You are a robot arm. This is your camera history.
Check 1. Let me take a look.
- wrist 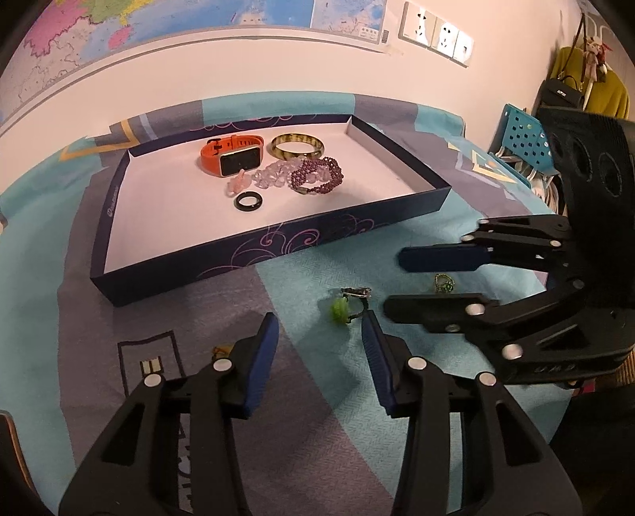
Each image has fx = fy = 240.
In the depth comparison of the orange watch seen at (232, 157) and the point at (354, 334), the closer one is the point at (354, 334).
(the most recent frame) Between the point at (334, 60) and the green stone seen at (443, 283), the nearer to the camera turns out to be the green stone seen at (443, 283).
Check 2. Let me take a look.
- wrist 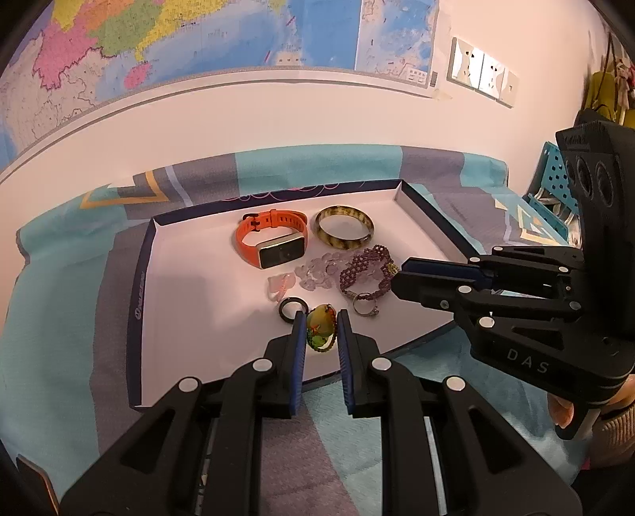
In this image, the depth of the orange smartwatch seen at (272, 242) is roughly 19.5 cm.
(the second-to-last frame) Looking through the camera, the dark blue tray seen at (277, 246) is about 15.2 cm away.
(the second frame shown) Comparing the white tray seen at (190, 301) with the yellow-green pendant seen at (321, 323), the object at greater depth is the white tray.
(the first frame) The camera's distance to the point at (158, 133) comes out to 25.2 cm.
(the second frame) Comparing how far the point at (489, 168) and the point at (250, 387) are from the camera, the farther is the point at (489, 168).
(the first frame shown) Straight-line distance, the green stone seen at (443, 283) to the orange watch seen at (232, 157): 20.6 cm.
